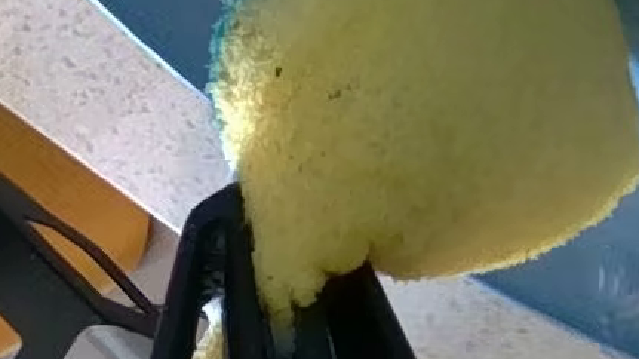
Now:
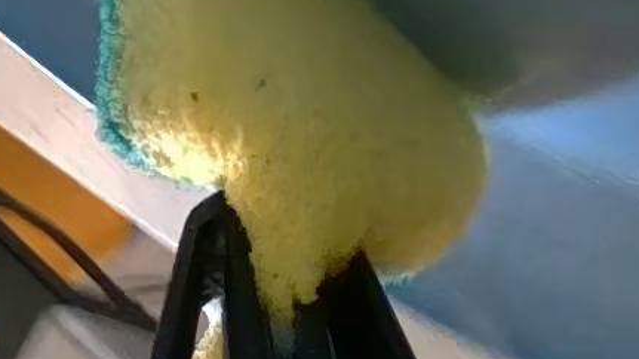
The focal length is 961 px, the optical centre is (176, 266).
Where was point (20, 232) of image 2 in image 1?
[56, 245]
